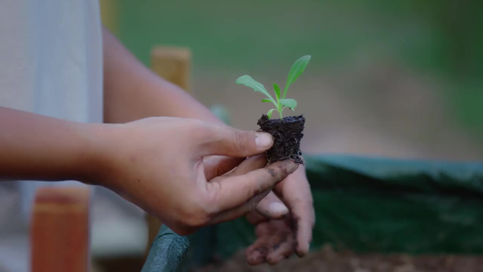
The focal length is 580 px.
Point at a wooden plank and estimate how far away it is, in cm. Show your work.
Position in the image: (177, 76)
Edge pixels: (146, 253), (175, 47)
Size in the image = sqrt((175 - 146)^2 + (253 - 47)^2) = 208 px
Real size: about 27.3 cm
Distance from the camera = focal length * real size / size in the image = 580 * 27.3 / 208 = 76.1 cm
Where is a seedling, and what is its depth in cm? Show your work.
Position in the image: (278, 98)
Edge pixels: (262, 99), (310, 57)
Size in the image = sqrt((310 - 262)^2 + (99 - 57)^2) = 64 px
Real size: about 5.1 cm
Distance from the camera = focal length * real size / size in the image = 580 * 5.1 / 64 = 46.2 cm
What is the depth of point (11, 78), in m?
0.460
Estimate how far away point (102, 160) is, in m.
0.382
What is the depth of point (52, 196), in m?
0.309
